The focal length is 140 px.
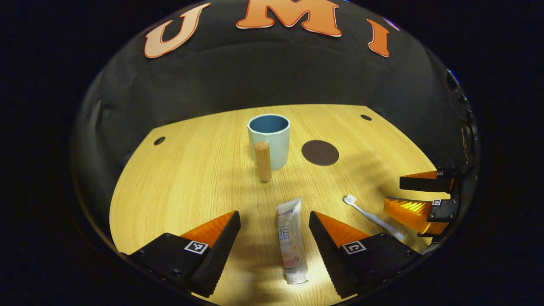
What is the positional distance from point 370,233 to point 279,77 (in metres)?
0.546

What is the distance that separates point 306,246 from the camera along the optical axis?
0.490ft

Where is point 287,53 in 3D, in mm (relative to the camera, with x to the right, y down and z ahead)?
(56, -385, 329)

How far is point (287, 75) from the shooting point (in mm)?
402

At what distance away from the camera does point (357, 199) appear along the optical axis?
0.197 metres

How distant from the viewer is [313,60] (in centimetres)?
33.8

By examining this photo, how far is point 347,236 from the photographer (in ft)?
0.263

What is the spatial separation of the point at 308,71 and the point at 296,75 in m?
0.048

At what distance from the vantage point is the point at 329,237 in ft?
0.274

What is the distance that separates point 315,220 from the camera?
123 millimetres

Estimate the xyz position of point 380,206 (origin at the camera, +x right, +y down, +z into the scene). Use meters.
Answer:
(0.208, 0.110, 0.179)

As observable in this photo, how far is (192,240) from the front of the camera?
68 millimetres

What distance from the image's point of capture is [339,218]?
0.581 feet

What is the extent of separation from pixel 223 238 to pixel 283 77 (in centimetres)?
51.1

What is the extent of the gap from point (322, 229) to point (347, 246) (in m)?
0.037

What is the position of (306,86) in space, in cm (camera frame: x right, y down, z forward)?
(13.1, -28.8, 43.0)
